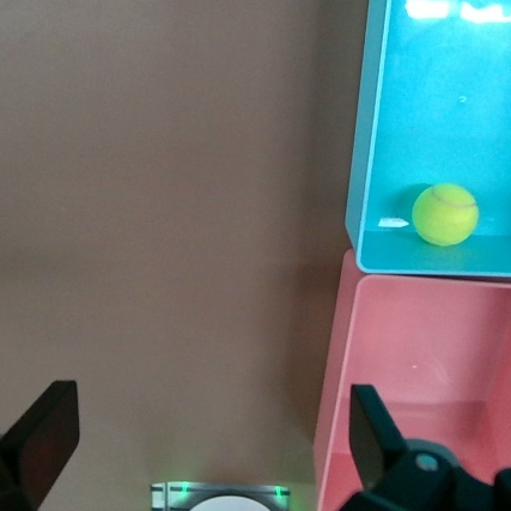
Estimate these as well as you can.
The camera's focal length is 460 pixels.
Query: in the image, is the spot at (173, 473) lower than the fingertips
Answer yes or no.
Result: Yes.
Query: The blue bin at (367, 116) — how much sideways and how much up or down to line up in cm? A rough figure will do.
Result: 12 centimetres right, 13 centimetres up.
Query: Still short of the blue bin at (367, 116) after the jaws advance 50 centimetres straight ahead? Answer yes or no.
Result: No.
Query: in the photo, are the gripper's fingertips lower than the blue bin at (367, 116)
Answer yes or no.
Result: Yes.
